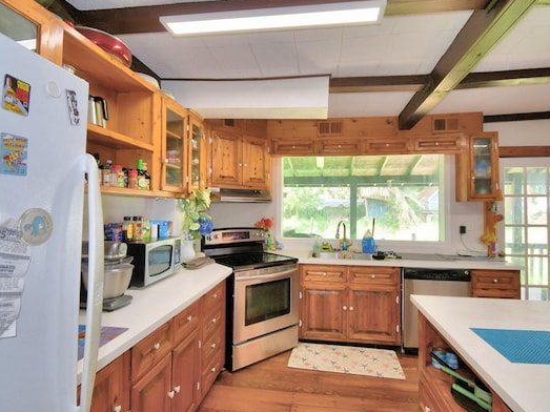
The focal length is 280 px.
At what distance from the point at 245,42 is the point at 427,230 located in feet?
9.71

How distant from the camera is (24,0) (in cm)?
104

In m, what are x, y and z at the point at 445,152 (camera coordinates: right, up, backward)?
(1.97, 0.61, -3.13)

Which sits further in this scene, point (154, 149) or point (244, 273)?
point (244, 273)

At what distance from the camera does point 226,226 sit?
3.63m

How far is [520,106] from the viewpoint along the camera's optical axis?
2.90m

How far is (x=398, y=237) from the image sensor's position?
11.3 ft

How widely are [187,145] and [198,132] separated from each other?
292mm

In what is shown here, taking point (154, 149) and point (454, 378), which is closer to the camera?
point (454, 378)

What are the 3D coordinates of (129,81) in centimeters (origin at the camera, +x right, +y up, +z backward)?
(-91, 79, -177)

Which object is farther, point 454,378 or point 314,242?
point 314,242

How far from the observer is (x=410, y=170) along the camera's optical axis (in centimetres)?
346

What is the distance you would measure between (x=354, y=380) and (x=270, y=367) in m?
0.73

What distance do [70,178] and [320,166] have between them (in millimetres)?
3176

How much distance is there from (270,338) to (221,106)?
218cm

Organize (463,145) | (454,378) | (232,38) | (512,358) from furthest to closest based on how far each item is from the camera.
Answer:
1. (463,145)
2. (232,38)
3. (454,378)
4. (512,358)

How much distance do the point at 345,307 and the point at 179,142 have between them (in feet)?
7.59

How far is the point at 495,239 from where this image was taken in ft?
10.1

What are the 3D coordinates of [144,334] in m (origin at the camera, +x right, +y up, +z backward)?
(-0.57, -0.57, -1.25)

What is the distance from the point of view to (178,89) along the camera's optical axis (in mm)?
2468

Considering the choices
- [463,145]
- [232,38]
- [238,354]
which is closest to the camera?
[232,38]

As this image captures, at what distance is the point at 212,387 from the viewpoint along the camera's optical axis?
88.7 inches

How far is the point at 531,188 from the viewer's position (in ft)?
10.3
